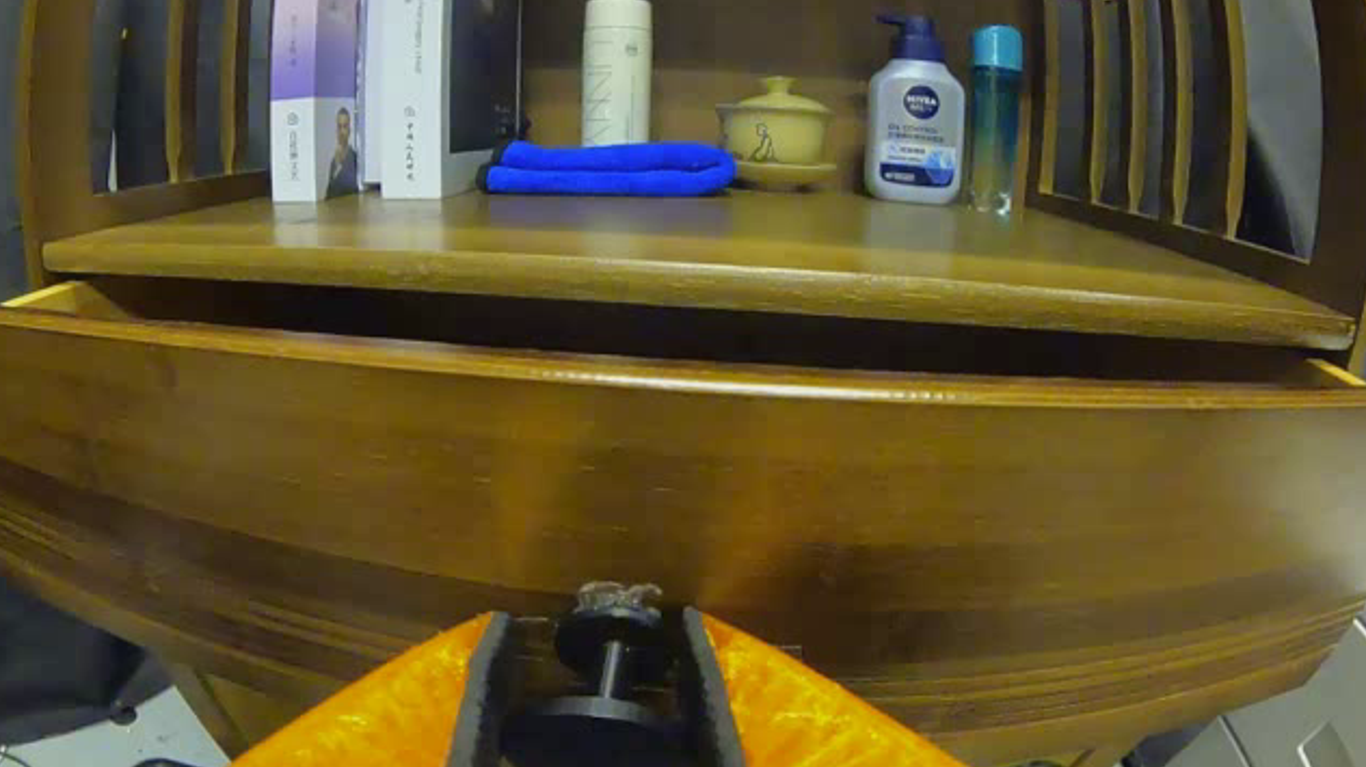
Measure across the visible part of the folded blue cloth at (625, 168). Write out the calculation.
True size ~ 13.4 cm
Edge pixels: (487, 167), (733, 170)
Size in the image = sqrt((733 - 487)**2 + (170 - 167)**2) = 246 px
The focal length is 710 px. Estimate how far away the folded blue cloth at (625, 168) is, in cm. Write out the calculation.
Depth = focal length * true size / size in the image = 710 * 13.4 / 246 = 38.7 cm
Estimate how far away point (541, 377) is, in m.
0.12
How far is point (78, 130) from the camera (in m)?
0.24
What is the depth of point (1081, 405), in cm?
10.8
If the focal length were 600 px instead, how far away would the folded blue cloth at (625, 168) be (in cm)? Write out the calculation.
Depth = focal length * true size / size in the image = 600 * 13.4 / 246 = 32.7 cm
